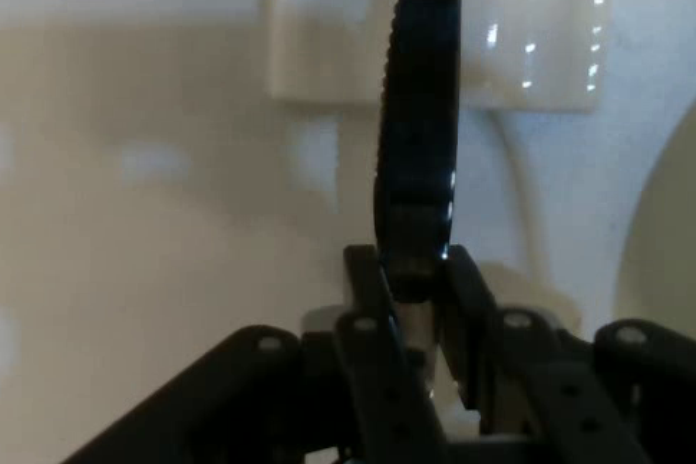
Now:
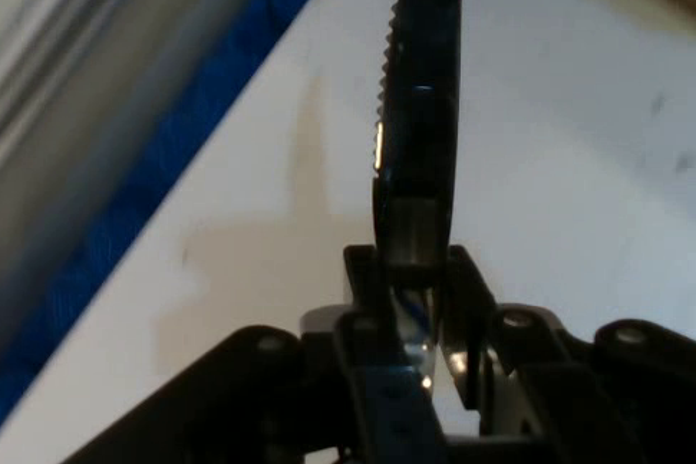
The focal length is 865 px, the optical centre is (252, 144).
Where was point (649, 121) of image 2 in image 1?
out of view
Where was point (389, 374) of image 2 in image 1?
on the gripper
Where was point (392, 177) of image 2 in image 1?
moved
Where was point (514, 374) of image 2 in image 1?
on the gripper
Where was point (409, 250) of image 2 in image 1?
moved
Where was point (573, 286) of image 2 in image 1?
out of view
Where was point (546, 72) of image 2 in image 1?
out of view
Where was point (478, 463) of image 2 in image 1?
on the gripper
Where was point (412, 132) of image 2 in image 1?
moved
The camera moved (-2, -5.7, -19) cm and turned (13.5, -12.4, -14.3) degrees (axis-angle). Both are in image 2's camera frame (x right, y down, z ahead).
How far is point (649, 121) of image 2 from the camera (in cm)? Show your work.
Same point in image 1: out of view, so can't triangulate
Estimated depth ≈ 38.2 cm
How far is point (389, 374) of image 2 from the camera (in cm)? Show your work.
Same point in image 1: it moves with the camera, so can't triangulate
Estimated depth ≈ 11.5 cm
